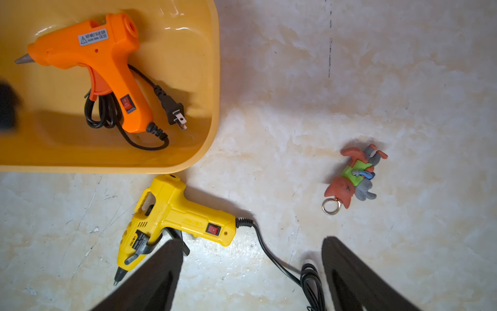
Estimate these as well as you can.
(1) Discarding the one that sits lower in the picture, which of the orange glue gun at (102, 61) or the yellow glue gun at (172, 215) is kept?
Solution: The orange glue gun
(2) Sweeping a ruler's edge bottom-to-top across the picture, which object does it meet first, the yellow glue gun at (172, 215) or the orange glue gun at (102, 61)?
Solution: The yellow glue gun
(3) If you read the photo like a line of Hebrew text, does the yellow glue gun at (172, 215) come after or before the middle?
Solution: After
